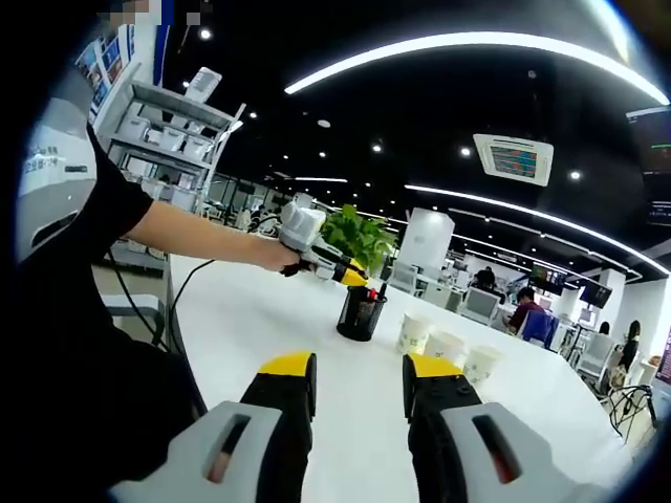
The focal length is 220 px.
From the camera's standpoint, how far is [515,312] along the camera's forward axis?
208.2cm

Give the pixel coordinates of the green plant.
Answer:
[362, 237]

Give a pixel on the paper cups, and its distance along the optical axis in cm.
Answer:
(446, 348), 32.1 cm

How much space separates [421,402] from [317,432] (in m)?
0.17

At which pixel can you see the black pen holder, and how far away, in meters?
(361, 312), 0.434 meters

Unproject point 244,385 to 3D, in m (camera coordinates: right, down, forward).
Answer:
(-0.120, 0.145, 0.197)

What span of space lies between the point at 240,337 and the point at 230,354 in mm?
51

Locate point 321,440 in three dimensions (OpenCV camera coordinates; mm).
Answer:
(-29, 178, 156)

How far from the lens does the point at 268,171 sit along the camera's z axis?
15.617 feet

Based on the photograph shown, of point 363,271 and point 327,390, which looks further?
point 363,271

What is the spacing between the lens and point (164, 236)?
29.7 cm

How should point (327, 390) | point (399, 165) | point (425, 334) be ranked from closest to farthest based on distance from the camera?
point (327, 390), point (425, 334), point (399, 165)

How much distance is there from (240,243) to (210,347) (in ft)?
0.70

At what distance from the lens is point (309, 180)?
515.0 cm

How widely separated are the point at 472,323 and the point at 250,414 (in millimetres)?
1174

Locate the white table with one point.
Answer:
(241, 314)

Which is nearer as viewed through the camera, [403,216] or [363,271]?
[363,271]

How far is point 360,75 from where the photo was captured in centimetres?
194.3

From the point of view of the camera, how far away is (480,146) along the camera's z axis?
2043mm

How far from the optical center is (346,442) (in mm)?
162

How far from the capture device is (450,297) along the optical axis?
10.364 ft
